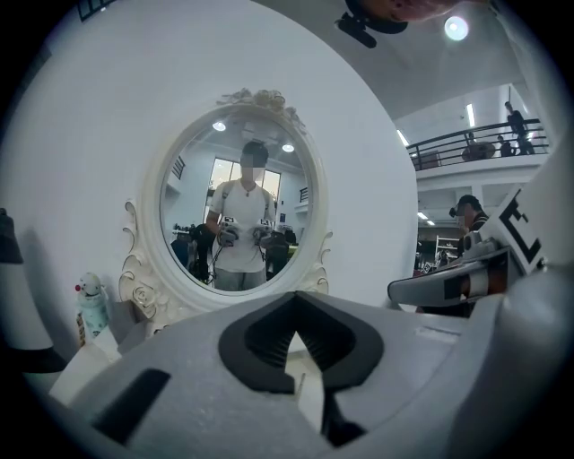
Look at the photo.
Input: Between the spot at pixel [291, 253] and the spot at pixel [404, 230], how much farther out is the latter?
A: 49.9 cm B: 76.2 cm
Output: A
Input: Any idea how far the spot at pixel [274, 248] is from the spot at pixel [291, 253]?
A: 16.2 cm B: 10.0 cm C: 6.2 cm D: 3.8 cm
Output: C
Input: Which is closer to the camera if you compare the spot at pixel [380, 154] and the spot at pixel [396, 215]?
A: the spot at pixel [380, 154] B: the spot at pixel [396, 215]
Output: A
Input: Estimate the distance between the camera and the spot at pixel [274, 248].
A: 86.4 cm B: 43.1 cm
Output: B
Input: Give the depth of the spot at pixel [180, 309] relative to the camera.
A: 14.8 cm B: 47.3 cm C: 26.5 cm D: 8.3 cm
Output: C
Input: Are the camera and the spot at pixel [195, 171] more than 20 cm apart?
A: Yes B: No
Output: A
